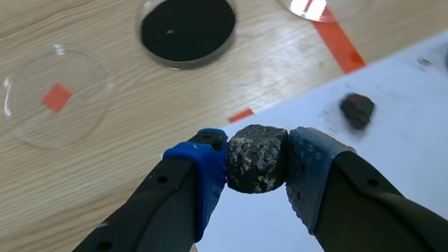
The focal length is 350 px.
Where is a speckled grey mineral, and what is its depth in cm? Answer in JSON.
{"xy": [255, 156], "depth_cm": 13.2}
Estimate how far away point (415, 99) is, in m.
0.274
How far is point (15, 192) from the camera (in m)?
0.269
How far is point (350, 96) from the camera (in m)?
0.264
